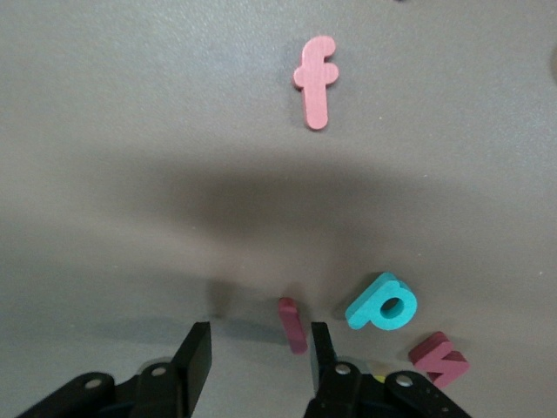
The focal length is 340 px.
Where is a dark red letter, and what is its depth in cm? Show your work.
Pixel: (439, 360)
Edge pixels: (422, 341), (454, 379)
Span in the image = sqrt((454 - 422)^2 + (379 - 341)^2) = 50 px
Real span ≈ 2.6 cm
Distance = focal length * real span / span in the image = 340 * 2.6 / 50 = 17.7 cm
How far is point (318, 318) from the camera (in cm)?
16.5
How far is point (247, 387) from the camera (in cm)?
17.5
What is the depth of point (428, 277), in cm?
16.2
